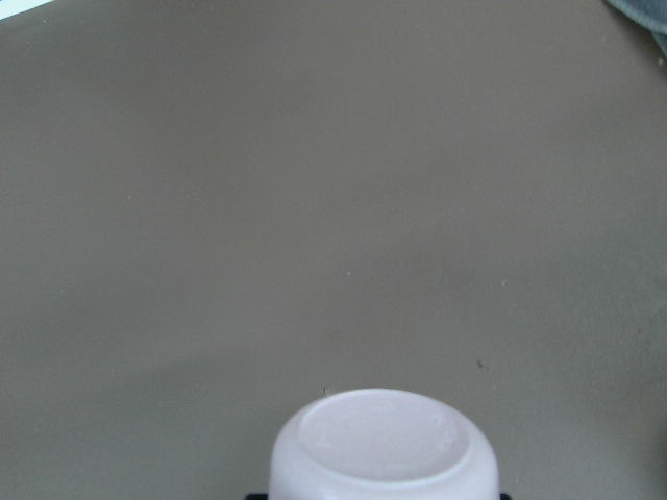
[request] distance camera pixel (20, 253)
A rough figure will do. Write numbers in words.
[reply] thirty-three centimetres
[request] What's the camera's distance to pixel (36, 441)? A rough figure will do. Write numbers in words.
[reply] thirty-one centimetres
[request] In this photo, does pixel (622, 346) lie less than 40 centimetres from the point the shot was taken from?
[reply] yes
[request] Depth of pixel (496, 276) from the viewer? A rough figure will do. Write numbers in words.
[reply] twenty-nine centimetres
